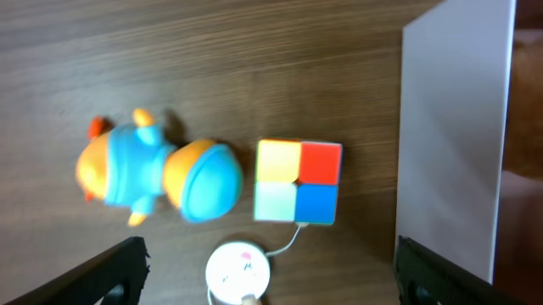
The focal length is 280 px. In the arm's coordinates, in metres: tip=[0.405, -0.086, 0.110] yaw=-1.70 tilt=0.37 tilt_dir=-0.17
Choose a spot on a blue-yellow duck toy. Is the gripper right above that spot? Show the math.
Blue-yellow duck toy: at (132, 168)
Where the gripper would land: (268, 199)
Error right in the image ≈ -0.084 m
Error up in the image ≈ 0.016 m
Image right, in the arm's axes = (cos(yaw), sin(yaw)) = (cos(-1.70), sin(-1.70)) = (-0.129, -0.992)
Image up, in the arm's axes = (-sin(yaw), cos(yaw)) = (0.992, -0.129)
Move = error right · image right + error up · image up = -0.084 · (-0.129, -0.992) + 0.016 · (0.992, -0.129) = (0.027, 0.081) m
New position = tip + move = (0.405, -0.086) + (0.027, 0.081) = (0.432, -0.005) m
Distance to move = √(0.027² + 0.081²) = 0.085 m
Lined up (within 0.02 m)? 0.085 ≥ 0.02, so no
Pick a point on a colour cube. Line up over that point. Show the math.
Colour cube: at (299, 164)
Where the gripper would land: (268, 199)
Error right in the image ≈ 0.018 m
Error up in the image ≈ 0.020 m
Image right, in the arm's axes = (cos(yaw), sin(yaw)) = (cos(-1.70), sin(-1.70)) = (-0.129, -0.992)
Image up, in the arm's axes = (-sin(yaw), cos(yaw)) = (0.992, -0.129)
Move = error right · image right + error up · image up = 0.018 · (-0.129, -0.992) + 0.020 · (0.992, -0.129) = (0.018, -0.020) m
New position = tip + move = (0.405, -0.086) + (0.018, -0.020) = (0.423, -0.106) m
Distance to move = √(0.018² + (-0.020)²) = 0.027 m
Lined up already (within 0.02 m)? 0.027 ≥ 0.02, so no
